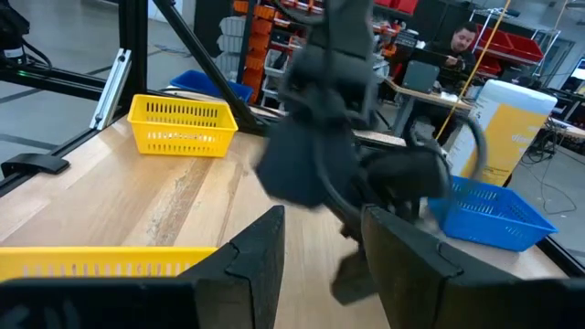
Operator: If this photo were printed as a transparency, would the yellow tray near (181,127) appear on the right or left when viewed face-down?
Robot: right
Operator: For someone standing behind the camera and looking the same way, is the yellow tray near (181,127) to their right or left?
Robot: left
